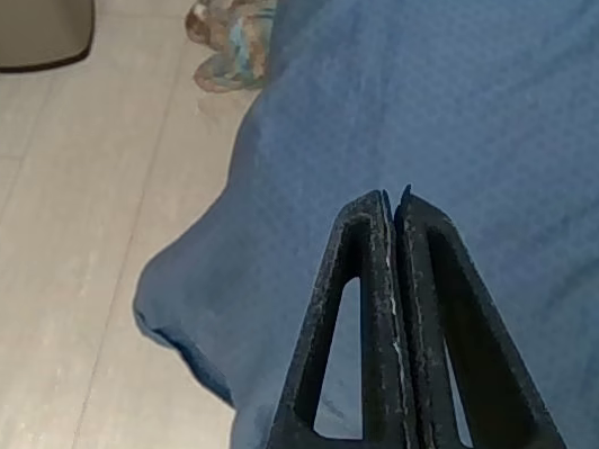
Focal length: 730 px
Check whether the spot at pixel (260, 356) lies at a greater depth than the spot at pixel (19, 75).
nope
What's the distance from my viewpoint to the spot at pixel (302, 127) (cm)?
I'd say 40.2 cm.
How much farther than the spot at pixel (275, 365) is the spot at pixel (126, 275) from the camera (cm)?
About 76.5 cm further away.
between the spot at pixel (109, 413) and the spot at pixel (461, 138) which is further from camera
I'd go with the spot at pixel (109, 413).
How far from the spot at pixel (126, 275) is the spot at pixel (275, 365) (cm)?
approx 80.9 cm
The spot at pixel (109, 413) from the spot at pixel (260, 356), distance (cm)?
The distance is about 73.2 cm.
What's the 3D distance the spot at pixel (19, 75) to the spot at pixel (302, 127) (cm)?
Estimated: 115.4 cm.
